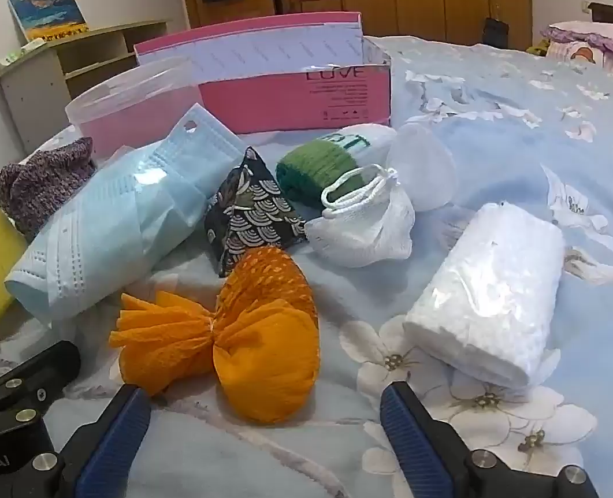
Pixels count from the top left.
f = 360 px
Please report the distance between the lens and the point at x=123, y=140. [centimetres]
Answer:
roughly 18.5 cm
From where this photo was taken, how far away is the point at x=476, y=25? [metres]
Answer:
roughly 2.232 m
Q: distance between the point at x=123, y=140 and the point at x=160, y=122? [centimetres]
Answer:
roughly 2.5 cm
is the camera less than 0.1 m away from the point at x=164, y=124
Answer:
no
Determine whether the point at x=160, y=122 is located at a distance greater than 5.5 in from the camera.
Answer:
yes
